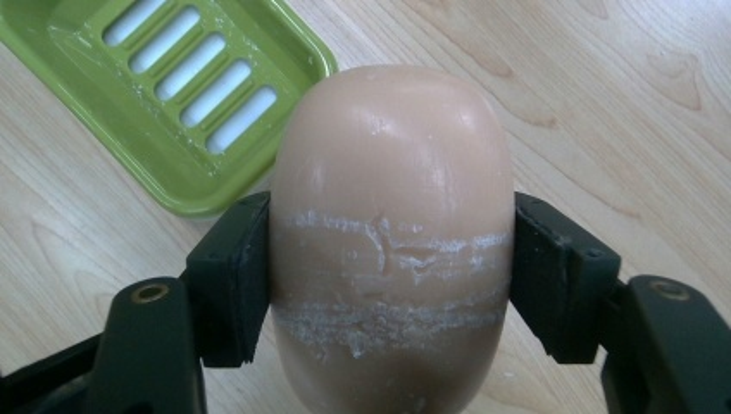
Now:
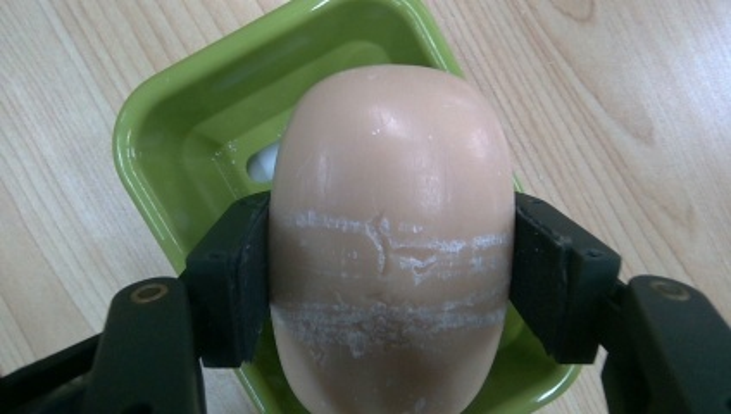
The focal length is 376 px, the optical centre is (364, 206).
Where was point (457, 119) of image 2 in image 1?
moved
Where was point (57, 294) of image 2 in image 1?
[0, 171]
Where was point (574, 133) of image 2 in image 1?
out of view
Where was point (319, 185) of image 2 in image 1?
moved
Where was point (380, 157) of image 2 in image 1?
moved
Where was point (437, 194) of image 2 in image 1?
moved
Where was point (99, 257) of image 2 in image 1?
[23, 138]
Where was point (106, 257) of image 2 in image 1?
[28, 137]
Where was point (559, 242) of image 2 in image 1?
on the gripper
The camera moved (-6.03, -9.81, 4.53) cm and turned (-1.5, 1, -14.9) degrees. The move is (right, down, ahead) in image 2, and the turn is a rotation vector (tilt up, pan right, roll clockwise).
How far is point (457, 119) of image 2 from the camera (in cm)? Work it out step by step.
Match in image 1: it moved, so can't triangulate
Depth ~ 7.4 cm
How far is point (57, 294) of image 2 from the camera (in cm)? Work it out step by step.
Match in image 1: (0, 171)
Lens distortion: small
Without the rotation = (0, 171) rotated by (1.5, -1, 14.9) degrees = (8, 65)
Disparity in y = 65 - 294 = -229 px
Pixels from centre = 65 - 206 = -141 px
Depth = (focal length * move down - pixels from centre * move ahead) / disparity = (376 * (-9.81) - (-141) * 4.53) / (-229) = (-3688.56 - (-638.73)) / (-229) = -3049.83 / (-229) = 13.3 cm
